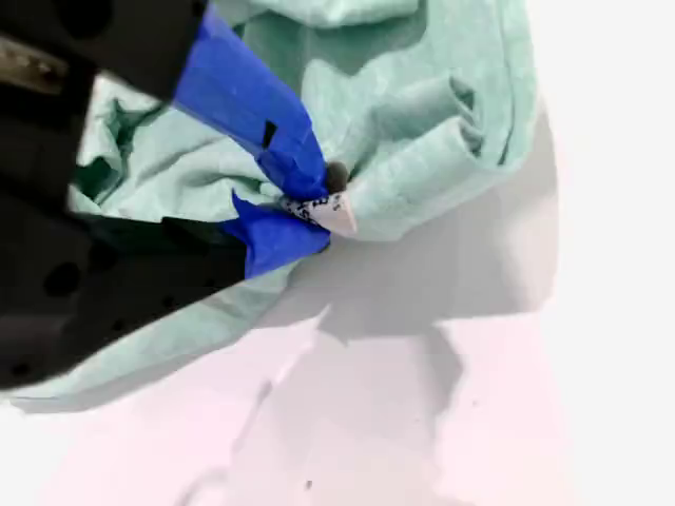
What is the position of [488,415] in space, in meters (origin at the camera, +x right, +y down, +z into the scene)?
(0.035, 0.053, 0.127)

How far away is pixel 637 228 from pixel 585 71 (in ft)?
0.21

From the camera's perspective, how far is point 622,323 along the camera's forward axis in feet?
0.40

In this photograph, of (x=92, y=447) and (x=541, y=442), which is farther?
(x=92, y=447)

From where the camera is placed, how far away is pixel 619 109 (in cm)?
14.6

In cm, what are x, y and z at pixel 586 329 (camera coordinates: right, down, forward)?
(6.1, 2.6, 12.5)

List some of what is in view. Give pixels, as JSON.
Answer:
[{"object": "small white label", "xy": [328, 214]}]

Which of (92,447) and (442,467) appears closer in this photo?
(442,467)

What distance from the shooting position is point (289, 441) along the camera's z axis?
149 mm

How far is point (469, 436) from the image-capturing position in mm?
127

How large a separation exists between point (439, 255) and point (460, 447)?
0.06 meters

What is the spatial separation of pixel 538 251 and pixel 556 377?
40 millimetres

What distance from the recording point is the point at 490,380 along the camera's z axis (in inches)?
5.14

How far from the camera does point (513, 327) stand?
133mm

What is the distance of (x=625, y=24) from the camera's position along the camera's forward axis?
15.6cm

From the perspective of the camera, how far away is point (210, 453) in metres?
0.16
